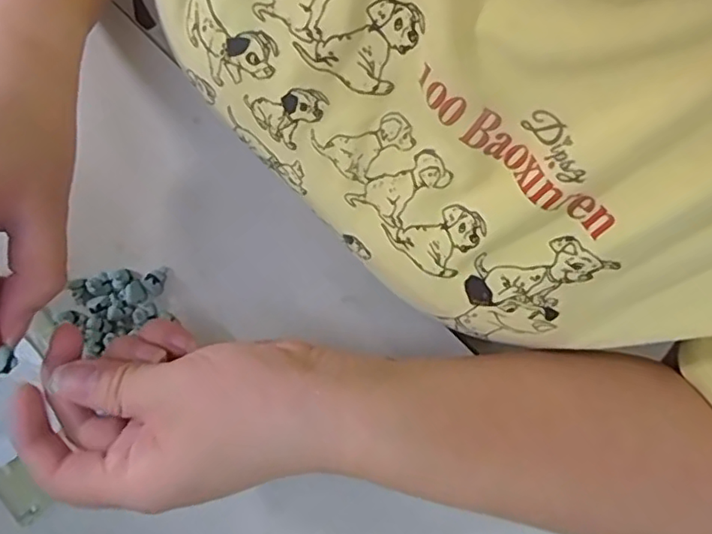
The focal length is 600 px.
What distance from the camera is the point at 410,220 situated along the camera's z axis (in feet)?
0.798

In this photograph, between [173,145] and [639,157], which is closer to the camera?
[639,157]

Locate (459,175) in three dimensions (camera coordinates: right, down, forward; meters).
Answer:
(0.038, -0.034, 0.223)

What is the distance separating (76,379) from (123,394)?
2.3cm

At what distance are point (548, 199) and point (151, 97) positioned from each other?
0.221 metres

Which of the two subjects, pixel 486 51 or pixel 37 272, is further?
pixel 37 272

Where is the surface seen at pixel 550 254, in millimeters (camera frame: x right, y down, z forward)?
(69, -5, 220)

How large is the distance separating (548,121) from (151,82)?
21.7 centimetres

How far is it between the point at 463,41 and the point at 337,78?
56 millimetres

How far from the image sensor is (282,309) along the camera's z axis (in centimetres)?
32.2

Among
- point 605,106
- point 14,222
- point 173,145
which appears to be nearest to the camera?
point 605,106

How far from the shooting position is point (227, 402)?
8.55 inches

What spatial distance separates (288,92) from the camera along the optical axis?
0.765ft

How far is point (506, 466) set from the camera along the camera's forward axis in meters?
0.240

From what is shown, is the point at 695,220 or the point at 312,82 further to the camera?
the point at 312,82

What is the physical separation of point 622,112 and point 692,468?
162mm

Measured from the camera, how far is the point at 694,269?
212mm

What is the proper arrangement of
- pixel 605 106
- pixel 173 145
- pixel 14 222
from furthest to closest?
1. pixel 173 145
2. pixel 14 222
3. pixel 605 106

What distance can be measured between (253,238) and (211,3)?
135 millimetres

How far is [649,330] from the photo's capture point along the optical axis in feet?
0.799

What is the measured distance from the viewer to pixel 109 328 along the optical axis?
0.302 metres

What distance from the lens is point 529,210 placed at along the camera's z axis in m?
0.210

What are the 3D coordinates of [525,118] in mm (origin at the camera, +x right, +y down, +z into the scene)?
(56, -50, 200)
